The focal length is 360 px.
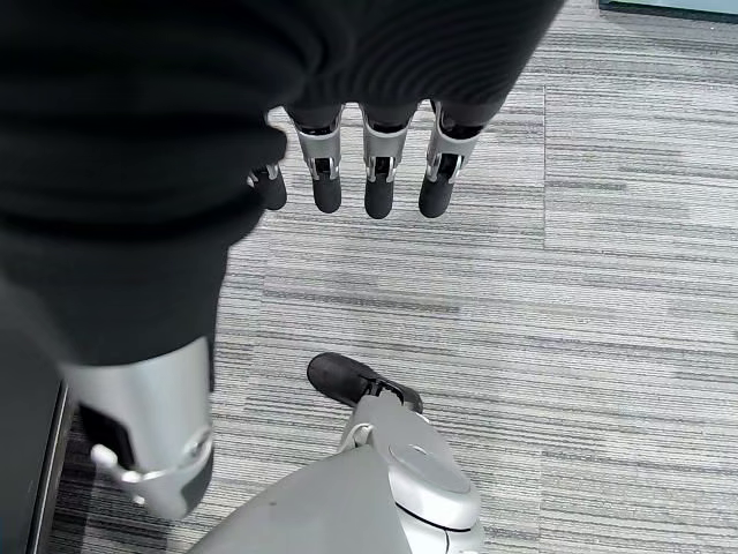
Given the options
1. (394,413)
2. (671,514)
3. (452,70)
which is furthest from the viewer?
(671,514)

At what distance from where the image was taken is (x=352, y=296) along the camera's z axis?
2.013 feet

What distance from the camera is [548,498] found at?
0.541m

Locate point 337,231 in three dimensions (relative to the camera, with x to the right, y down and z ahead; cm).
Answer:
(-2.3, -11.2, 63.5)

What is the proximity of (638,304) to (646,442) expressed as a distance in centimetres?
21.0

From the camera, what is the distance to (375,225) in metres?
0.632

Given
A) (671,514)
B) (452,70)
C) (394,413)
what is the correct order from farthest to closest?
(671,514) → (394,413) → (452,70)

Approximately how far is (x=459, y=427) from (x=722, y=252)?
511 mm

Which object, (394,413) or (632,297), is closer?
(394,413)

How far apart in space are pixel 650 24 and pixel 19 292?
3.248 ft

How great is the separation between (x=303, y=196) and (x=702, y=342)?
68.4 cm

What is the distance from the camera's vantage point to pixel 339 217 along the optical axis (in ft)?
2.097

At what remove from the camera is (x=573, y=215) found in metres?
0.610

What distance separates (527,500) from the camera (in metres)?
0.543

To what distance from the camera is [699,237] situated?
1.919 feet

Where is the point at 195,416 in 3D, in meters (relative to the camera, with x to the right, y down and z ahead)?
(-0.035, 0.027, 0.082)

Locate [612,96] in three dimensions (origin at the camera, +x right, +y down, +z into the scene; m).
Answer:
(0.465, -0.351, 0.639)

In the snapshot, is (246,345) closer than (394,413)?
No

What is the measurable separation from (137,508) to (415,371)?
0.489 meters

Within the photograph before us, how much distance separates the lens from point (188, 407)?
7.8 centimetres

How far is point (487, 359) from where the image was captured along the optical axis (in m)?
0.581

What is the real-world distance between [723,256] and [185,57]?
32.21 inches
